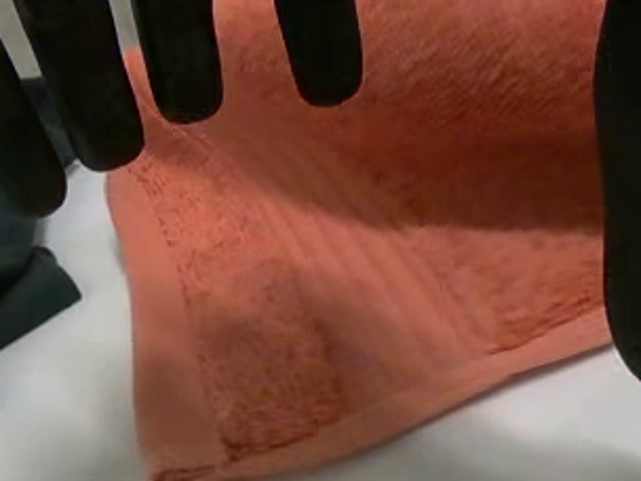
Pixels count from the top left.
Question: At what distance from the camera does the point at (68, 479) appear? Give it in inches. Return JSON.
Answer: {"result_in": 7.4}

Question: Would you say the point at (36, 408) sits under 7 inches away from the camera? Return JSON.
Answer: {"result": false}

Question: Estimate the camera's range to the point at (127, 387). Give it in inches. Return JSON.
Answer: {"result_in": 8.4}

Question: depth from camera for the point at (154, 366)
Give it in inches. Return JSON.
Answer: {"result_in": 8.4}

Question: How much extra distance from the camera does the point at (36, 254) have compared with the point at (108, 479)? Give it in inches. Return JSON.
Answer: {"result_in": 4.3}

Question: distance from camera to the point at (43, 302)? Give it in inches. Return JSON.
Answer: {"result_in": 10.4}

